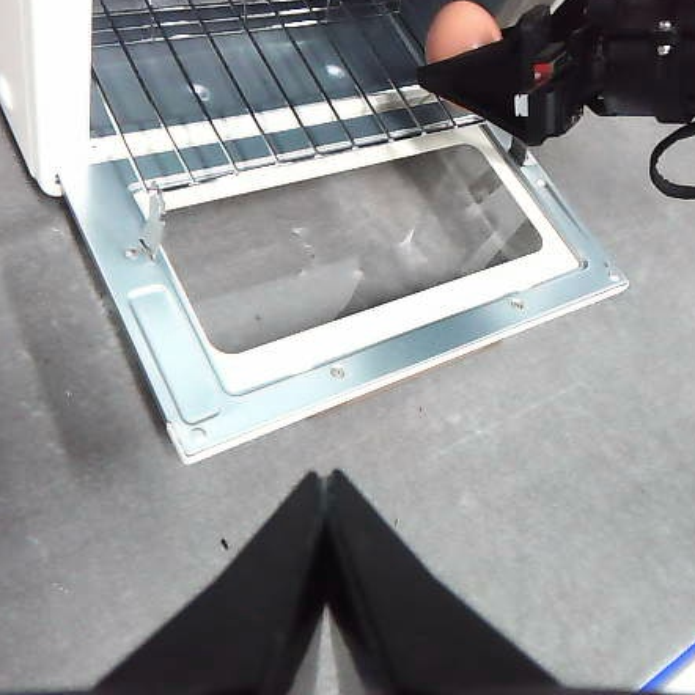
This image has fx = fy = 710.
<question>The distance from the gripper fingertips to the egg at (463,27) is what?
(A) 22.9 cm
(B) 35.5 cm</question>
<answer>B</answer>
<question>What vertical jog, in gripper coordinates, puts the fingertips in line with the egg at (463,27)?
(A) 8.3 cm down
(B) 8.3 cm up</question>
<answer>B</answer>
